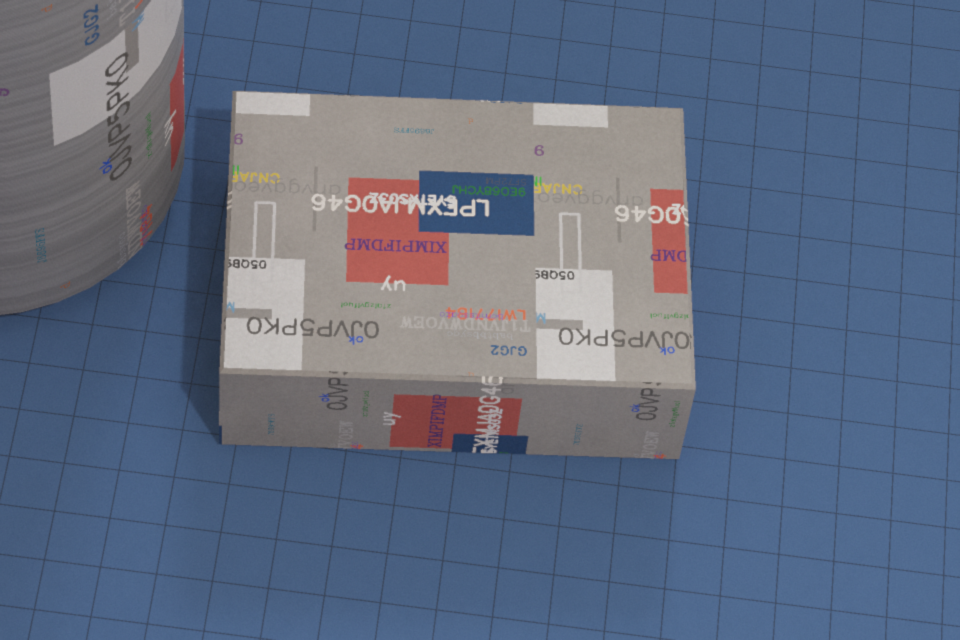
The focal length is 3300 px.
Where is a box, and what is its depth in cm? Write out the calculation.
Location: (456, 277)
Endpoints: (224, 267), (690, 282)
Apparent span = sqrt((690 - 224)**2 + (282 - 267)**2) = 466 px
True span ~ 8.7 cm
Distance from the camera = focal length * true span / apparent span = 3300 * 8.7 / 466 = 61.6 cm
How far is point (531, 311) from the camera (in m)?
0.615
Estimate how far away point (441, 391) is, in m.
0.609
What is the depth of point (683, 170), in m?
0.635
